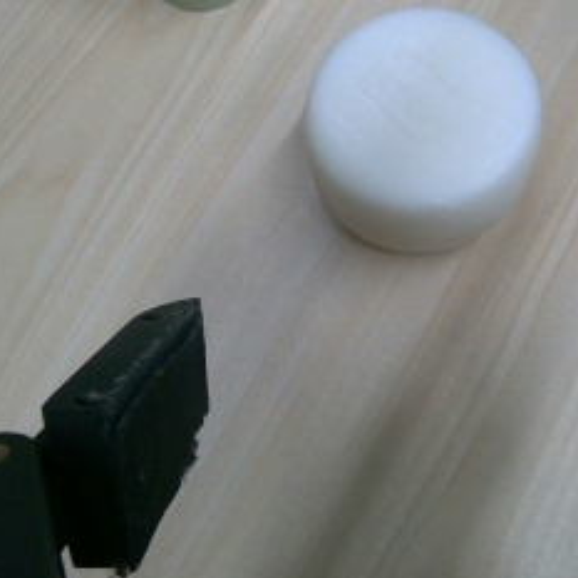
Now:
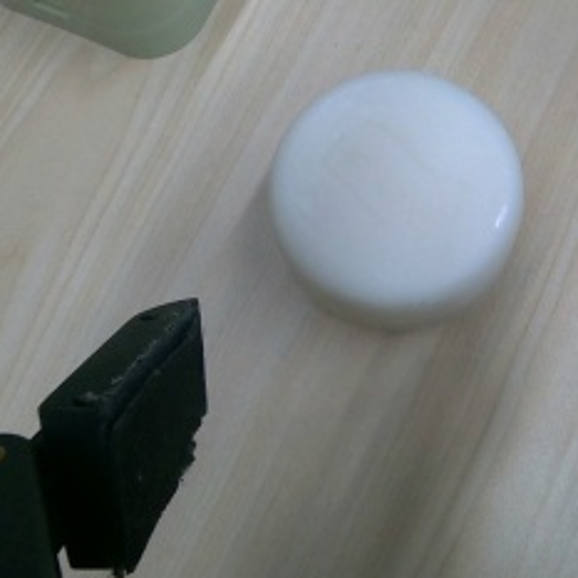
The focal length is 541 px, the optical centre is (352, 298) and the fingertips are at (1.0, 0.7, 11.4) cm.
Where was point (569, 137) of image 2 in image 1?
out of view
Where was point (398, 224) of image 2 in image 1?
[425, 136]
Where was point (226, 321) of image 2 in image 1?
[255, 245]
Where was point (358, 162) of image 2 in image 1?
[390, 84]
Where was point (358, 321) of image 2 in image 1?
[381, 243]
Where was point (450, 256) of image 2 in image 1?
[474, 166]
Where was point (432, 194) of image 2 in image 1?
[459, 112]
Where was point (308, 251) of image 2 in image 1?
[340, 160]
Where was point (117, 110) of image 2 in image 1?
[168, 55]
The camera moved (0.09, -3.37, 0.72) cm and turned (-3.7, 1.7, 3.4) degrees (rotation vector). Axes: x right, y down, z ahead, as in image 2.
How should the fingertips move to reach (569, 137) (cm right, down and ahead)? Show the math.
In image 1: out of view, so can't triangulate
Estimated depth ≈ 16.6 cm
Right of the camera = (x - centre x) × depth / focal length = (569 - 352) × 16.6 / 541 = 6.7 cm
Down from the camera = (y - centre y) × depth / focal length = (137 - 298) × 16.6 / 541 = -4.9 cm
From the fingertips = (right, down, depth) - fingertips = (6.7, -4.9, 16.6) - (1.0, 0.7, 11.4) = (5.7, -5.6, 5.2) cm
Would the fingertips close on that exact spot? no
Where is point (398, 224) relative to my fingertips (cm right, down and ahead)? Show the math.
In image 1: (425, 136)
Lens distortion: small
Without the rotation = (425, 136) rotated by (3.7, -1.7, -3.4) degrees = (399, 94)
Shift in y = 94 - 224 = -130 px
Pixels from centre = 94 - 298 = -204 px
Depth = (focal length × move down - pixels from centre × move ahead) / shift = (541 × (-3.37) - (-204) × 0.72) / (-130) = (-1823.17 - (-146.88)) / (-130) = -1676.29 / (-130) = 12.9 cm
Right of the camera = (x - centre x) × depth / focal length = (398 - 352) × 12.9 / 541 = 1.1 cm
Down from the camera = (y - centre y) × depth / focal length = (224 - 298) × 12.9 / 541 = -1.8 cm
From the fingertips = (right, down, depth) - fingertips = (1.1, -1.8, 12.9) - (1.0, 0.7, 11.4) = (0.1, -2.5, 1.5) cm
Would the fingertips close on that exact spot? no
